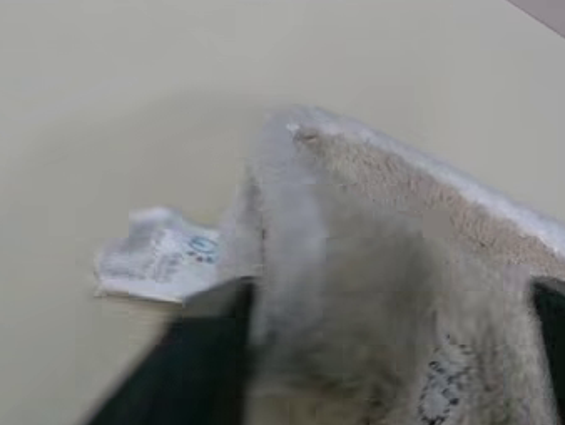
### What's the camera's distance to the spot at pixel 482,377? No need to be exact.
around 0.11 m

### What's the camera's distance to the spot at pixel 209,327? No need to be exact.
around 0.08 m

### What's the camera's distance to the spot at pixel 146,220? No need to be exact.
around 0.15 m

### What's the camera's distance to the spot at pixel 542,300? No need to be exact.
around 0.09 m

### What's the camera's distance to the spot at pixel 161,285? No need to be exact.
around 0.13 m

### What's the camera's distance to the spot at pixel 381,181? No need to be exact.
around 0.14 m

